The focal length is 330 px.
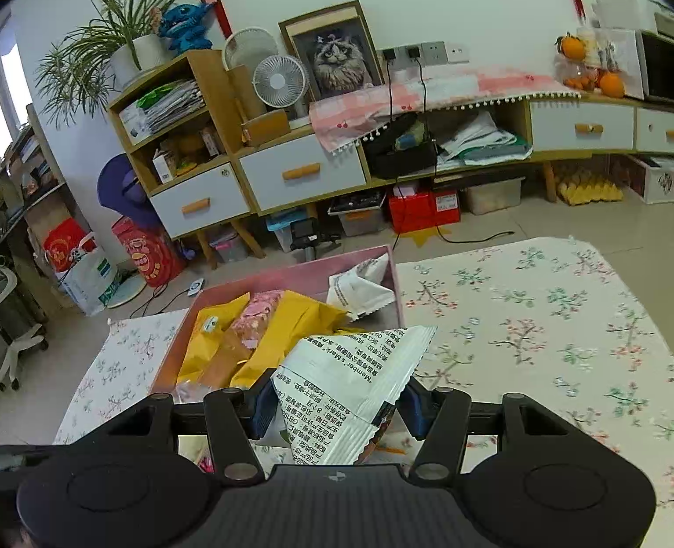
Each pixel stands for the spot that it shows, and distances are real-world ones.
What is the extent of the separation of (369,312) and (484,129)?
34.28 inches

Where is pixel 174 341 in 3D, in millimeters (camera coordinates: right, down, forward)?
(-184, 74, 332)

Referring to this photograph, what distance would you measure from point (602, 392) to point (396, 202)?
889mm

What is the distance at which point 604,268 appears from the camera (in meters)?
0.282

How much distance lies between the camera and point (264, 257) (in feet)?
3.993

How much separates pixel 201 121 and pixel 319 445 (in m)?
1.247

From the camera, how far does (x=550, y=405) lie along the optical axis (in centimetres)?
19.7

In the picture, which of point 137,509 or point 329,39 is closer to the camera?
point 137,509

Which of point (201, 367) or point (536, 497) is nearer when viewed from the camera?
point (536, 497)

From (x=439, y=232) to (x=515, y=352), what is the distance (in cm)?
80.2

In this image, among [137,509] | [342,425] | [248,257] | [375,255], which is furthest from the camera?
[248,257]

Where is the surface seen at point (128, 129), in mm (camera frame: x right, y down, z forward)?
(-748, -538, 918)

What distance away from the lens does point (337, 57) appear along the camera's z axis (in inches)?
37.93

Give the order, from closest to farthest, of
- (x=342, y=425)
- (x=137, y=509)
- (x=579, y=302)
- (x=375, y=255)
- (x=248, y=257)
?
(x=137, y=509) → (x=342, y=425) → (x=579, y=302) → (x=375, y=255) → (x=248, y=257)

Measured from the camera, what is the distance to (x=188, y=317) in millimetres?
367

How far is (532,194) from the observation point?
104.5 cm

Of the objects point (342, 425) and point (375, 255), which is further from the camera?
point (375, 255)

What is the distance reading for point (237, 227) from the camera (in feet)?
3.759

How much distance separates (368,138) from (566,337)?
81.1 cm

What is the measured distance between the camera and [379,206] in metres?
1.004

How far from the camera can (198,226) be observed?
43.51 inches

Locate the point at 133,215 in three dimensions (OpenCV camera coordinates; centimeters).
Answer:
(-82.3, -25.0, 112.7)

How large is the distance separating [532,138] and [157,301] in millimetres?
1528
